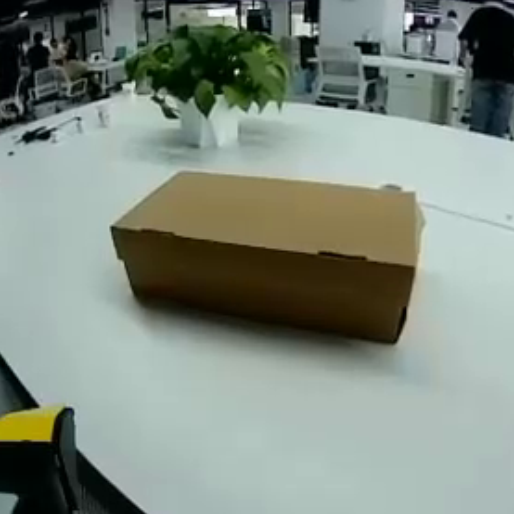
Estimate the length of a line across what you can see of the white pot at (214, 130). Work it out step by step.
Actual size ≈ 14.0 cm
Edges: (180, 122), (238, 122)
Apparent size = 238 - 180 = 58 px
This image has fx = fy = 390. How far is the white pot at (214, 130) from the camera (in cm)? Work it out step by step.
Depth = focal length × actual size / apparent size = 390 × 14.0 / 58 = 94.1 cm
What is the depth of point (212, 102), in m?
0.74
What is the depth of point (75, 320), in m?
0.38
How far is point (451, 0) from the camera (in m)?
5.19
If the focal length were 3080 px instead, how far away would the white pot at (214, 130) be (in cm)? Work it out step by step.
Depth = focal length × actual size / apparent size = 3080 × 14.0 / 58 = 743.4 cm
